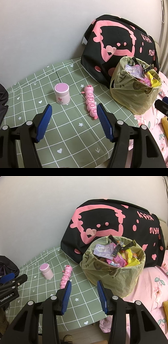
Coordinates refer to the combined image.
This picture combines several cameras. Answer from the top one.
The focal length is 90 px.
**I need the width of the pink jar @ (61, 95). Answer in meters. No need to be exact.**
My estimate is 0.05 meters.

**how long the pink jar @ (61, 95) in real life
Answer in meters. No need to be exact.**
Around 0.08 meters long.

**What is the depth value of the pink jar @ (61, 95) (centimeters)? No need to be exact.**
It's 29 centimeters away.

